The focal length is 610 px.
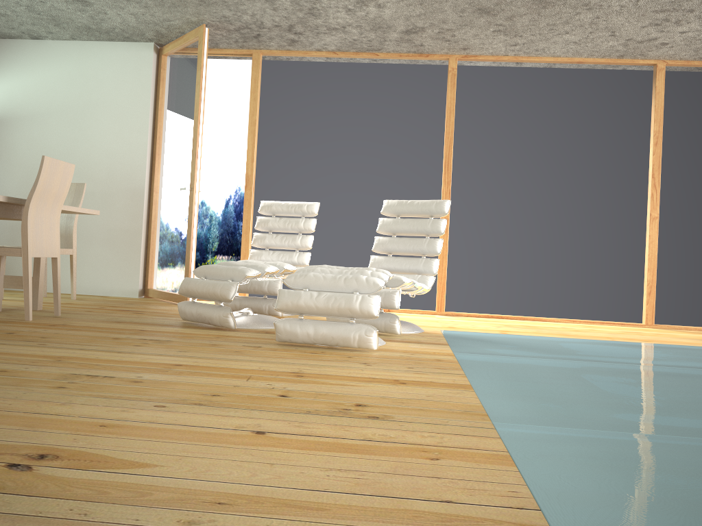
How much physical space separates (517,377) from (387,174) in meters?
3.32

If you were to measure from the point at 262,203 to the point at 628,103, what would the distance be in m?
3.48

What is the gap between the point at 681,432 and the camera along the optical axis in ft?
6.23

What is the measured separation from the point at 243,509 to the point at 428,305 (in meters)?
4.63

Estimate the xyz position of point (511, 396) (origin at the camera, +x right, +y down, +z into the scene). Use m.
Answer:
(0.61, 0.57, 2.30)

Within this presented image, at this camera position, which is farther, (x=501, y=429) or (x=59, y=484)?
(x=501, y=429)

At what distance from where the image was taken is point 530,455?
5.20 ft

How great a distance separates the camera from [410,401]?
2119 millimetres

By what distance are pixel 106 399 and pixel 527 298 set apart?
440 centimetres

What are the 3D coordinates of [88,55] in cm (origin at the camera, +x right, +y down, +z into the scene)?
(-253, -183, 587)

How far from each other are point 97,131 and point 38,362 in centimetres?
392

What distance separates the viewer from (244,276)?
3794mm

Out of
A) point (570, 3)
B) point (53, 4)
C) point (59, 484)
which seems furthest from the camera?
point (53, 4)

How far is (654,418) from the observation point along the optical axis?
81.5 inches

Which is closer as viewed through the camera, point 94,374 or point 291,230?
point 94,374

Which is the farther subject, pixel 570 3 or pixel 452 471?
pixel 570 3

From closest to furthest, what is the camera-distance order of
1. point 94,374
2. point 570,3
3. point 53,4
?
point 94,374, point 570,3, point 53,4

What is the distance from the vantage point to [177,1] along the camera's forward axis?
15.8 ft

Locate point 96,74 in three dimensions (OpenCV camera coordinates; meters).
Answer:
(-2.46, -1.65, 5.86)

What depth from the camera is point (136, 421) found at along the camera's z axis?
1.70 m

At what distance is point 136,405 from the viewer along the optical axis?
73.6 inches

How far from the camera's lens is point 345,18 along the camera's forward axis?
4976 mm

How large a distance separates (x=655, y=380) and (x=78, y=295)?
4.90 m
